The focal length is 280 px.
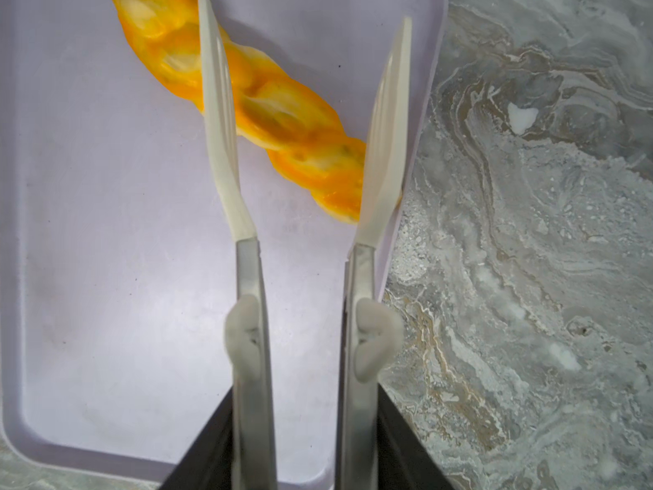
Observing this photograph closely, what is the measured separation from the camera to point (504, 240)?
21.5 centimetres

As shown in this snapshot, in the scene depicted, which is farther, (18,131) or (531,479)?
(531,479)

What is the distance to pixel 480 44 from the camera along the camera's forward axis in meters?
0.188

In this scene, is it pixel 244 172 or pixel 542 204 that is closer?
pixel 244 172

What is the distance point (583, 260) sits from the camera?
0.729ft

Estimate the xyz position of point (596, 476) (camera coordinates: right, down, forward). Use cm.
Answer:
(23.4, 18.8, 26.2)

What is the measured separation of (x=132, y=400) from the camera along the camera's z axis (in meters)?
0.217

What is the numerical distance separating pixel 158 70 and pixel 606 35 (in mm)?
285

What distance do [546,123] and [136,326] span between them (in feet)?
1.071

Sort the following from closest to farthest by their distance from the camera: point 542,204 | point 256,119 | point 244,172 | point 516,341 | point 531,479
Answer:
point 256,119 → point 244,172 → point 542,204 → point 516,341 → point 531,479

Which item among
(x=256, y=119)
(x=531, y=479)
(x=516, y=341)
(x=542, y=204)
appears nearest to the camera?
(x=256, y=119)

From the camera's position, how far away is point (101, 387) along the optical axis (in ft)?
0.700

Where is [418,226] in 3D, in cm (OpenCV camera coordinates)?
(6.6, -1.3, 20.9)

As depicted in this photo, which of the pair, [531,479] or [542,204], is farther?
[531,479]

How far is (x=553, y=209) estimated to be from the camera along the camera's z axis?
0.699 feet

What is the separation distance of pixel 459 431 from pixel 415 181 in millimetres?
199

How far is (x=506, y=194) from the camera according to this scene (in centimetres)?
20.8

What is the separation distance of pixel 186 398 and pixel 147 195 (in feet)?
0.499

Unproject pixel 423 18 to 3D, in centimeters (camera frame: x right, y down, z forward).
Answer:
(6.2, -13.5, 18.1)

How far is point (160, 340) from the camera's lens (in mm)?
209

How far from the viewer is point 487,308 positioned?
0.737 feet

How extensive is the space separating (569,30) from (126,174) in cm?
31.0

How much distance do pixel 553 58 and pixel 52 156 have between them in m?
0.344
